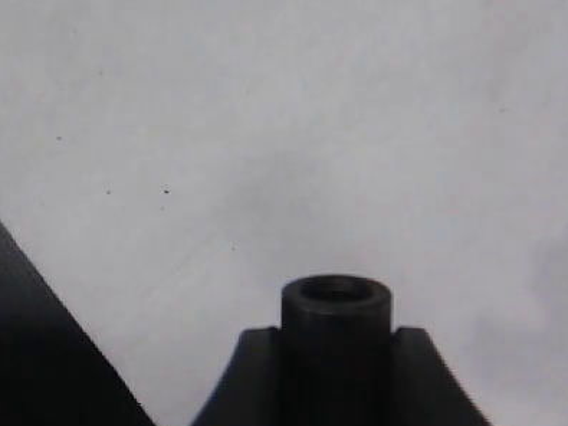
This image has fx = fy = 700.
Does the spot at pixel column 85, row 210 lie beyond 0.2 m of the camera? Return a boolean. true
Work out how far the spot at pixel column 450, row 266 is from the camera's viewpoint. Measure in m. 0.277
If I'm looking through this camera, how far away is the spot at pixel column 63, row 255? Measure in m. 0.296
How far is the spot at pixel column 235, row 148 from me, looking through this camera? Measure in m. 0.284
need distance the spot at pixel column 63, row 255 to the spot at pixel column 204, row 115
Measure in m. 0.080
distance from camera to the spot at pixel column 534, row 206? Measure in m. 0.271
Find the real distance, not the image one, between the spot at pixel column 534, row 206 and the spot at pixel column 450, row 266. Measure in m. 0.040
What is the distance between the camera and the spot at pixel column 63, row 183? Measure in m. 0.294
